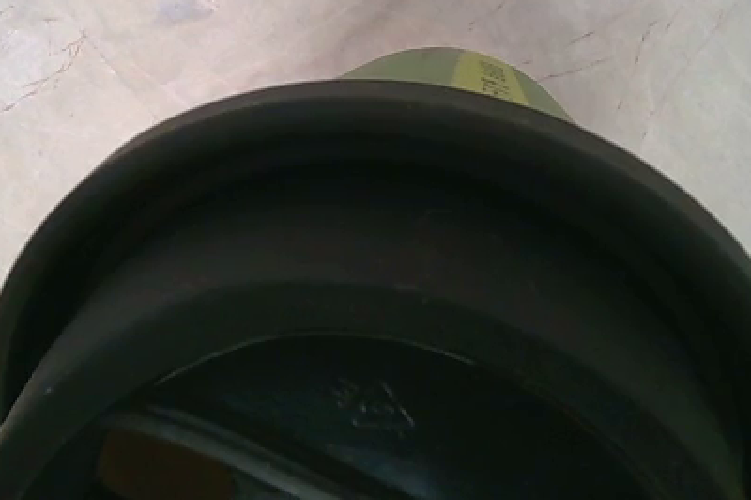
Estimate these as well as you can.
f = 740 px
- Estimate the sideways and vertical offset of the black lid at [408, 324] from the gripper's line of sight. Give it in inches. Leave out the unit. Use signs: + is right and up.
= [0.1, 1.5]
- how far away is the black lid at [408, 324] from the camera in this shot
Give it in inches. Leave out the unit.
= 2.1
